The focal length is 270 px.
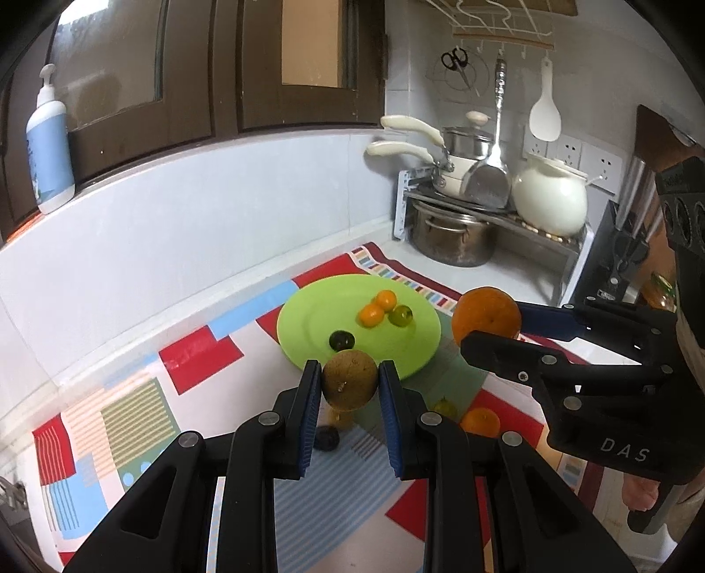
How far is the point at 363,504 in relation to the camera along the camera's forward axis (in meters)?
0.191

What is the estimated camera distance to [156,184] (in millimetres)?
238

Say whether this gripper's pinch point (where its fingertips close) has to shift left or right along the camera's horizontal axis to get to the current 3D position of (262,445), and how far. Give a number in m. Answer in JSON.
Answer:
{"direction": "left", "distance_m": 0.025}

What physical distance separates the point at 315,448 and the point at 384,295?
0.759 feet

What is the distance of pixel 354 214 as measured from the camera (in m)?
0.517

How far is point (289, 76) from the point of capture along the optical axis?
34.4 cm

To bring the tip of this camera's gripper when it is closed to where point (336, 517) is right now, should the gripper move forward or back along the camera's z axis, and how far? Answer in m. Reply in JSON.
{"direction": "forward", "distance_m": 0.050}

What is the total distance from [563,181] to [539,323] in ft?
1.189

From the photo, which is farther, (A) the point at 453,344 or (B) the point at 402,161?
(B) the point at 402,161

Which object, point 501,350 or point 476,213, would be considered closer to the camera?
point 501,350

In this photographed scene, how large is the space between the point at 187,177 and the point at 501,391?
1.540 ft

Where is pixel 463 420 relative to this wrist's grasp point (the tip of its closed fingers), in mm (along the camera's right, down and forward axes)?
(116, 89, 108)

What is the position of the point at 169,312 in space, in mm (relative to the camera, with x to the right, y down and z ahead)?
(-251, 19, 318)

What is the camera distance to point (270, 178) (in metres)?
0.354

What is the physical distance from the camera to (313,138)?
369 mm

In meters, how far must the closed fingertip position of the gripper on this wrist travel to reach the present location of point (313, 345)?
0.215

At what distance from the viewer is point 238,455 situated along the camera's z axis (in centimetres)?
6.1

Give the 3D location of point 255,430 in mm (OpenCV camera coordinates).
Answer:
(-29, 41, 73)

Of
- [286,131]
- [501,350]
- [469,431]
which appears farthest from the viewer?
[286,131]

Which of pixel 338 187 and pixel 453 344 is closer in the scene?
pixel 453 344

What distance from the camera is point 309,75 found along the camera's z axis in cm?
37.0

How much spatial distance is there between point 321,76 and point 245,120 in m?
0.195

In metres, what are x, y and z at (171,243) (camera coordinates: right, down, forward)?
(-0.227, -0.071, 0.286)

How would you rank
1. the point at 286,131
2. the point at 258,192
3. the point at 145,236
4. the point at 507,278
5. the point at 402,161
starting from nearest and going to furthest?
the point at 145,236 → the point at 258,192 → the point at 286,131 → the point at 507,278 → the point at 402,161

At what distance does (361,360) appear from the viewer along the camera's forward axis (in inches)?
4.57

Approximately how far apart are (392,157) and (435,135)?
12.0 cm

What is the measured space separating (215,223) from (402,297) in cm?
29.4
